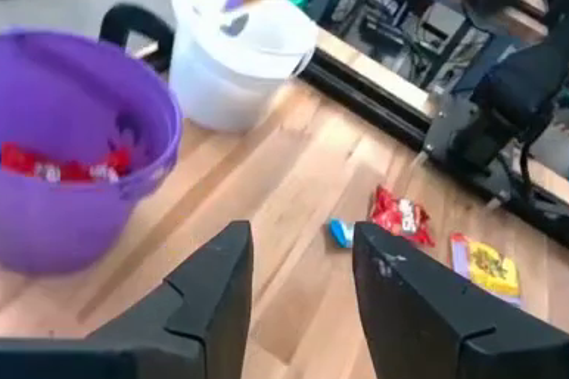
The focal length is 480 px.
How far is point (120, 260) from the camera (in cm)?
36.2
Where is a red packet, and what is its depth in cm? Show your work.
Location: (400, 216)
Endpoints: (373, 202), (429, 231)
Span in pixels = √((429 − 373)² + (231 − 202)²) = 63 px
True span ≈ 6.5 cm
Distance = focal length × true span / span in pixels = 480 × 6.5 / 63 = 49.5 cm
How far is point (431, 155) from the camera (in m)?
0.618
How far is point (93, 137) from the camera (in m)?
0.382
